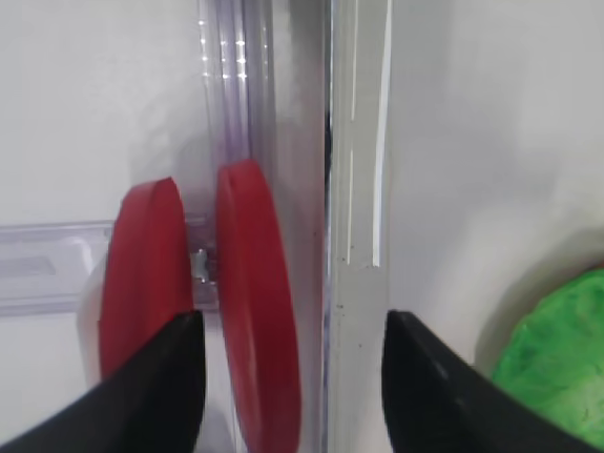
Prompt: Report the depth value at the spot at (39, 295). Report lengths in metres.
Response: Approximately 0.187 m.

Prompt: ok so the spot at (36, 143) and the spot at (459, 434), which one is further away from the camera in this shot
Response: Farther: the spot at (36, 143)

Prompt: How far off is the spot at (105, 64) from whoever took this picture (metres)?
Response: I'd estimate 0.159 m.

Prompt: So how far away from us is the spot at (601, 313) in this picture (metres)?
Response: Roughly 0.185 m.

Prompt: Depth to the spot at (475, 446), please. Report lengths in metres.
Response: Around 0.069 m.

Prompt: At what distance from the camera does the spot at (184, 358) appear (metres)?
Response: The camera is 0.098 m from the spot at (184, 358).

